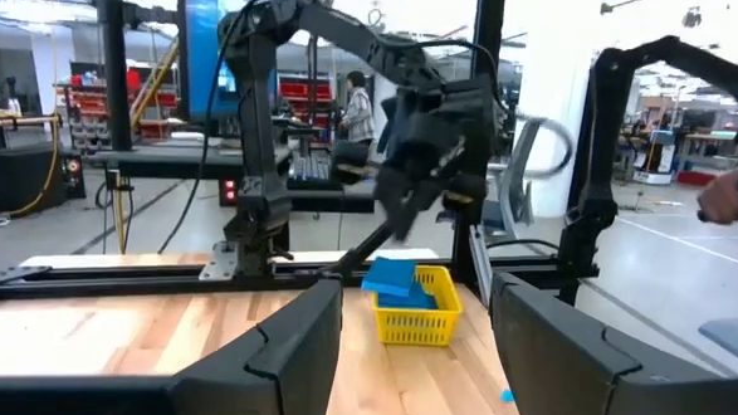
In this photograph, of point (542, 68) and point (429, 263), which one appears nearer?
point (429, 263)

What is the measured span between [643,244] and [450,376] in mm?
4105

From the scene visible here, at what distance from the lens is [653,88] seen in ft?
15.865

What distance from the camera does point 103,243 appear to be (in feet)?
10.976

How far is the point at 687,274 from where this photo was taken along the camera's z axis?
305.0 centimetres

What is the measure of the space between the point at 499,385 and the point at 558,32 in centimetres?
413.3

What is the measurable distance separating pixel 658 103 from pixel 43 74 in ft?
23.439

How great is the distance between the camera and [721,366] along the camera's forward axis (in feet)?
6.264

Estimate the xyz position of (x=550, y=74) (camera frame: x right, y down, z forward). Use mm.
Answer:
(1717, -1255, 3819)

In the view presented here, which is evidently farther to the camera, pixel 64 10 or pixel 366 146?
pixel 64 10

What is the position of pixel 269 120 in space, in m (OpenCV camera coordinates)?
(-0.147, -0.130, 0.614)

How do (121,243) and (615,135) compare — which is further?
(121,243)

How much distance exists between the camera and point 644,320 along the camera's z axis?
235.2cm

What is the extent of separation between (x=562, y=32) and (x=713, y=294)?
2.546 metres

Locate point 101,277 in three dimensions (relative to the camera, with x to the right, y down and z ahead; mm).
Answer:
(-428, 112, 657)

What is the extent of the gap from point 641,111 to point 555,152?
7.474 ft

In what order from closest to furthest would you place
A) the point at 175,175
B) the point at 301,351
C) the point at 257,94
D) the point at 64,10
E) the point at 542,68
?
the point at 301,351
the point at 257,94
the point at 175,175
the point at 542,68
the point at 64,10

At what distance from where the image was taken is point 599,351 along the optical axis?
0.063 metres

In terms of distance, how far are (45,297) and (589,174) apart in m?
0.890

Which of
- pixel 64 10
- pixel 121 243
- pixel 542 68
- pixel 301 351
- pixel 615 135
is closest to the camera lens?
pixel 301 351

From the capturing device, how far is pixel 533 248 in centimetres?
85.1

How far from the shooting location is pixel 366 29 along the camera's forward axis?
0.513m

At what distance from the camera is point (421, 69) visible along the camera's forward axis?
49.3 cm
